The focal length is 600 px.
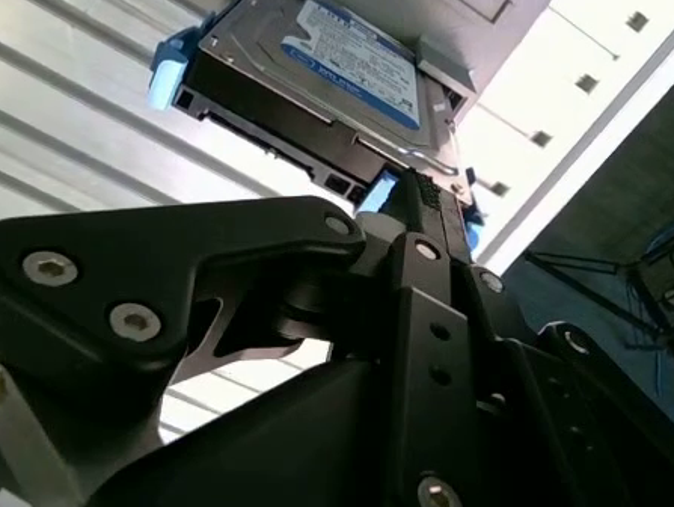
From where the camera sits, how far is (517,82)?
32.7 cm

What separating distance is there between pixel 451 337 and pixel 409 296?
11mm

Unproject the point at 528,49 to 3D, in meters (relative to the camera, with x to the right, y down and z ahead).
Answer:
(0.104, -0.111, 0.316)

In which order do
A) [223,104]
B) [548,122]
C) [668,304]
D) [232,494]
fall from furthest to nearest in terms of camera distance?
[668,304] → [548,122] → [223,104] → [232,494]

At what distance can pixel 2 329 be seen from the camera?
76 mm

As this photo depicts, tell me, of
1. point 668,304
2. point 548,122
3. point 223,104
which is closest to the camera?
point 223,104

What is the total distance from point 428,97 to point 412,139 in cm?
6.2

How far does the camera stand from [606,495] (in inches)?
2.91

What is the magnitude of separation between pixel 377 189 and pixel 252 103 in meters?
0.047

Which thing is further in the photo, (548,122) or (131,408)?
(548,122)

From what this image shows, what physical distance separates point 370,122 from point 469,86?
0.116 meters

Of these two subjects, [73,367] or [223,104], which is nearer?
[73,367]

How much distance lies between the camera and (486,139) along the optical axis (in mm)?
347

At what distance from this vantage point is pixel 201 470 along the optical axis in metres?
0.066

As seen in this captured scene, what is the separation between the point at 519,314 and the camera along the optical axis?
0.119 m

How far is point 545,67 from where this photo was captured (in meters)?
0.321

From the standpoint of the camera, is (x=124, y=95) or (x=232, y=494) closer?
(x=232, y=494)

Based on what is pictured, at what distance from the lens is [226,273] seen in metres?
0.100

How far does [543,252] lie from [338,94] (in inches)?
44.91

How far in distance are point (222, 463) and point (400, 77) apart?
0.218 metres

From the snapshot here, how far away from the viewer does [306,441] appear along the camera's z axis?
7.5cm

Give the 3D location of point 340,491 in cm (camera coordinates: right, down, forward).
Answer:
(0.0, 2.8, 7.0)

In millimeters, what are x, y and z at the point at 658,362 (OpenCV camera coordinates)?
(829, 283, 1484)
